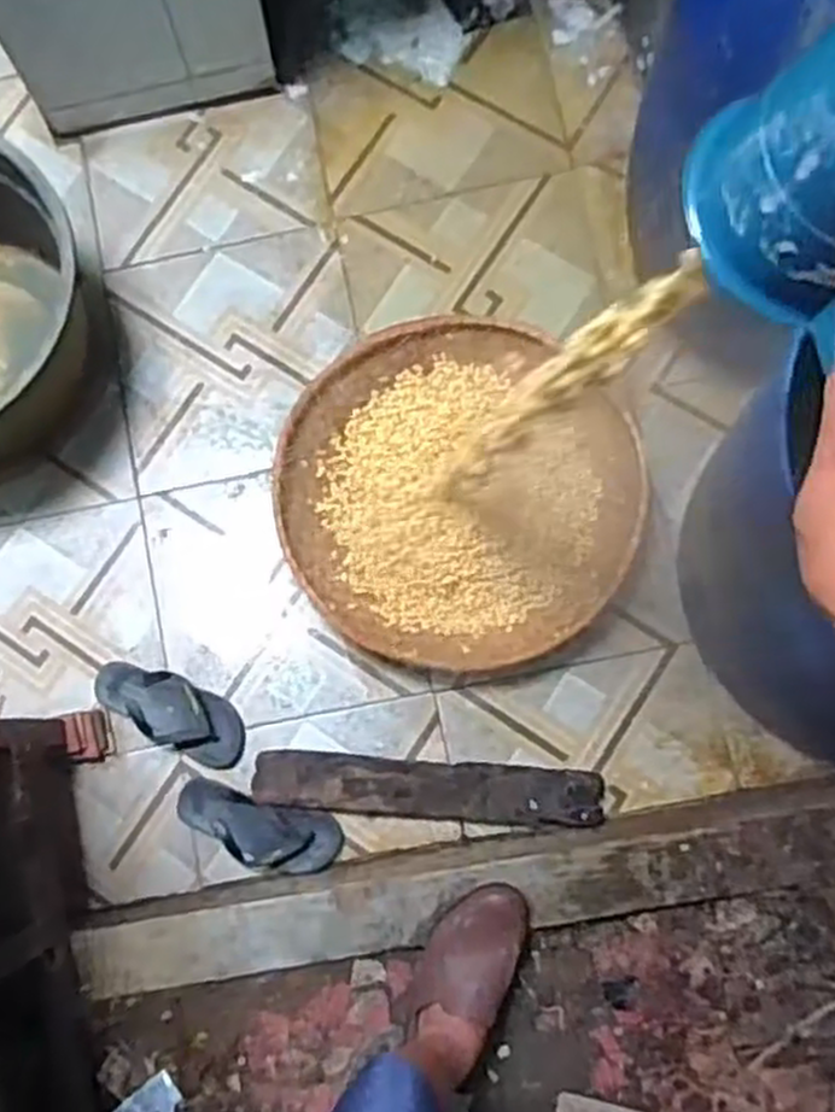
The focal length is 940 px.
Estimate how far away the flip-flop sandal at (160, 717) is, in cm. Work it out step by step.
Edges: (96, 675), (245, 751)
Real size ≈ 25.9 cm
Size in the image = √((245 − 96)² + (751 − 675)²) = 167 px
Distance = focal length × real size / size in the image = 940 × 25.9 / 167 = 145.8 cm
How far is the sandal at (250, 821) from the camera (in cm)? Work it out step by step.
Edges: (177, 805), (339, 855)
Real size ≈ 25.7 cm
Size in the image = √((339 − 177)² + (855 − 805)²) = 170 px
Distance = focal length × real size / size in the image = 940 × 25.7 / 170 = 142.1 cm
